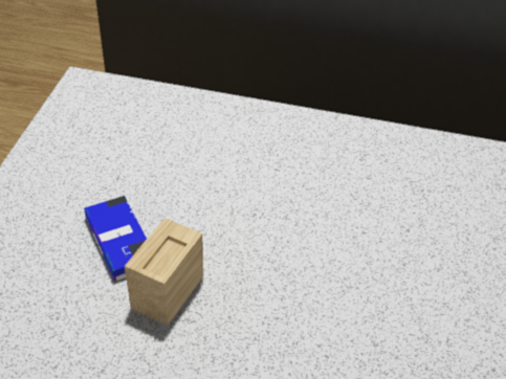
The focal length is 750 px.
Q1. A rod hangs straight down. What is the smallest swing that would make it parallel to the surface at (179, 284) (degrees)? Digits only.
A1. 0

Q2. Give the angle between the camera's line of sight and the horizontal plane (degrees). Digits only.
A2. 45

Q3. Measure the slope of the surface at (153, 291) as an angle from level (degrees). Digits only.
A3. 90

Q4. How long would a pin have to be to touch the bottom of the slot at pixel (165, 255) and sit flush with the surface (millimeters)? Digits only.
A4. 5

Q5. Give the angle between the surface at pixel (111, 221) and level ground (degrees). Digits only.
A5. 0

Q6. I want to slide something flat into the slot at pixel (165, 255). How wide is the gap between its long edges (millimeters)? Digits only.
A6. 24

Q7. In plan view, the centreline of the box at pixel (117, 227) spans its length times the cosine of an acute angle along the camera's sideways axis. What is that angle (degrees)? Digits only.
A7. 64

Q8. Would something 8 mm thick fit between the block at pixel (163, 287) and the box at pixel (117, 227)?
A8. No

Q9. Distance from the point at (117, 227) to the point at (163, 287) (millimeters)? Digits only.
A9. 148

